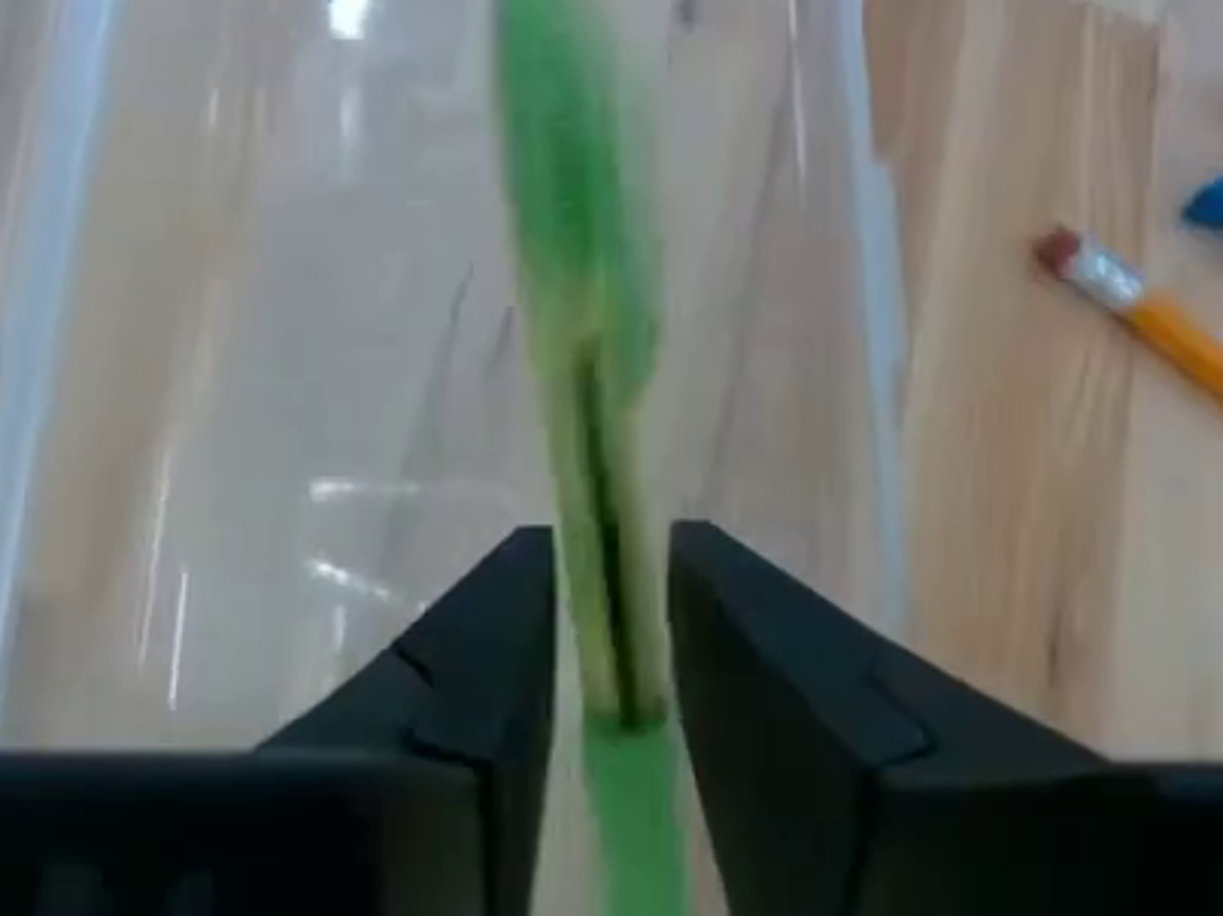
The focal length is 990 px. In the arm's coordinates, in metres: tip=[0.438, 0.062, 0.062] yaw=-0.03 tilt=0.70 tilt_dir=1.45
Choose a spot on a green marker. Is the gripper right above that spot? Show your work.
Green marker: at (578, 301)
Where the gripper would land: (561, 638)
Offset right in the picture ≈ 0.003 m
Offset up in the picture ≈ 0.061 m
Picture right, in the arm's axes = (cos(yaw), sin(yaw)) = (cos(-0.03), sin(-0.03)) = (1.000, -0.030)
Picture up, in the arm's axes = (-sin(yaw), cos(yaw)) = (0.030, 1.000)
Move = offset right * picture right + offset up * picture up = 0.003 * (1.000, -0.030) + 0.061 * (0.030, 1.000) = (0.005, 0.061) m
Goal = tip + move = (0.438, 0.062) + (0.005, 0.061) = (0.443, 0.123) m
Distance to move = sqrt(0.005^2 + 0.061^2) = 0.061 m
Lined up (within 0.02 m)? 0.061 >= 0.02, so no
